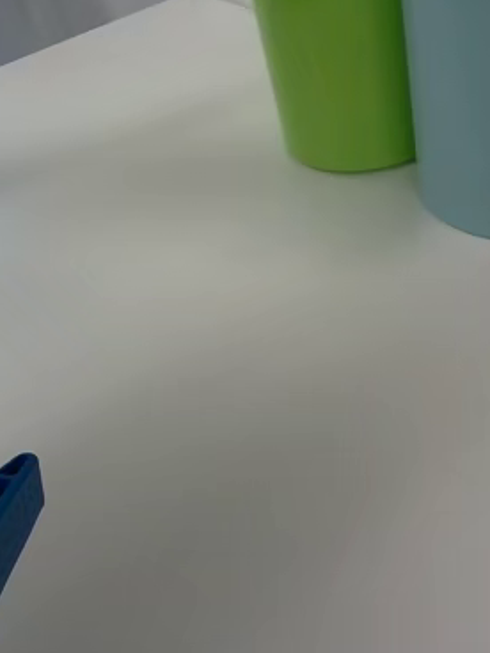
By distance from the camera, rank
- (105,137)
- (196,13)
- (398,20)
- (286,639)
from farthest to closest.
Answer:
(196,13)
(105,137)
(398,20)
(286,639)

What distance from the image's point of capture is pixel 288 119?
557 mm

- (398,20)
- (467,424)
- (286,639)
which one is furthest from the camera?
(398,20)

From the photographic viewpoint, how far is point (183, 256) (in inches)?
20.96

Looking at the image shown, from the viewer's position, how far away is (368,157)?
54.6 centimetres

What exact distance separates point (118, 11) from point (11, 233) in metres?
0.719

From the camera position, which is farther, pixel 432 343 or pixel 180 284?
pixel 180 284

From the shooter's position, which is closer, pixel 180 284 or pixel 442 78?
pixel 442 78

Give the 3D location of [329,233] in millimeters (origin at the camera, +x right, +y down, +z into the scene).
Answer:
(63, -70, 516)

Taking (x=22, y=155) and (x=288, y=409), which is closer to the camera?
(x=288, y=409)

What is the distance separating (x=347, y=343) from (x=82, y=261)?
0.761 ft

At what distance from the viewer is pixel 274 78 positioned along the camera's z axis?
541 mm

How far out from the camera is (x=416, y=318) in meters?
0.433

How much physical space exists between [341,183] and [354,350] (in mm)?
187

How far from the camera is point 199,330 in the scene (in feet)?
1.538

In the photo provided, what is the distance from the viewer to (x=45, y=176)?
670 mm

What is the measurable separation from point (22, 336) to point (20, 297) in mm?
45

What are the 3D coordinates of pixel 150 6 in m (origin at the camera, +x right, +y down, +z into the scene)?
(-0.145, -0.487, 1.033)

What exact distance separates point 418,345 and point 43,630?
0.248 metres

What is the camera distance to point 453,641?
0.976 feet

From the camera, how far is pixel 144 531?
369 mm

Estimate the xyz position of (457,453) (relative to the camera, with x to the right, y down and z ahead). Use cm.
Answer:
(10.9, 6.5, 35.8)

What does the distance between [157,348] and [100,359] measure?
0.038m
